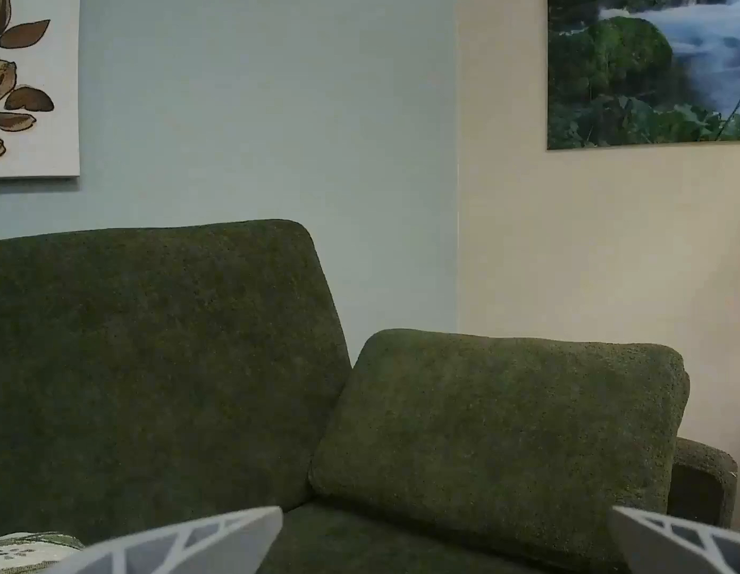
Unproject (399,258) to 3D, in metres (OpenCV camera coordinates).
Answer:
(0.089, -0.092, 1.627)

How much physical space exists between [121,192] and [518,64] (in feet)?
3.969

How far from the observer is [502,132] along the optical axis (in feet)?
5.507

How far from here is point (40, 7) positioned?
86.9 centimetres

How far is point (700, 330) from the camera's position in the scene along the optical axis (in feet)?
4.286

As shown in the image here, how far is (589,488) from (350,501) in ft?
1.102

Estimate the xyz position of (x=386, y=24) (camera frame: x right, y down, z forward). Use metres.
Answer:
(0.040, -0.744, 1.511)

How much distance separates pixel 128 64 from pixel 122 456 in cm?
77.9

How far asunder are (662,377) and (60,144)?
101.9cm

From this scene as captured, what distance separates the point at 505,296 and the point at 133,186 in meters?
1.156

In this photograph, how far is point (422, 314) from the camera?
1730 millimetres

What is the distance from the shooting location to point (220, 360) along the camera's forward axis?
712mm

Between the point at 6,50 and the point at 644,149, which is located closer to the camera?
the point at 6,50

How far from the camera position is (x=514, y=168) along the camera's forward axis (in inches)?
65.31

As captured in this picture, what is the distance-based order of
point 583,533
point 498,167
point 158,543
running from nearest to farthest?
1. point 158,543
2. point 583,533
3. point 498,167

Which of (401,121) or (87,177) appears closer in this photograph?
(87,177)

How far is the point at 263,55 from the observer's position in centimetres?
124.2

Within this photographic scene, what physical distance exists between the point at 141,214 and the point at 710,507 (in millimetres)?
1095

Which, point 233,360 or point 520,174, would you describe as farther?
point 520,174

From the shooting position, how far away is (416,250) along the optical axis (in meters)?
1.683

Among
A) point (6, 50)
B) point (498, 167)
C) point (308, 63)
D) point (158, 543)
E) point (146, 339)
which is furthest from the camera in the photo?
point (498, 167)

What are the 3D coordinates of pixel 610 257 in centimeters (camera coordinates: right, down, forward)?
(70.7, -10.2, 147.2)

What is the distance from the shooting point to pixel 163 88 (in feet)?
3.542
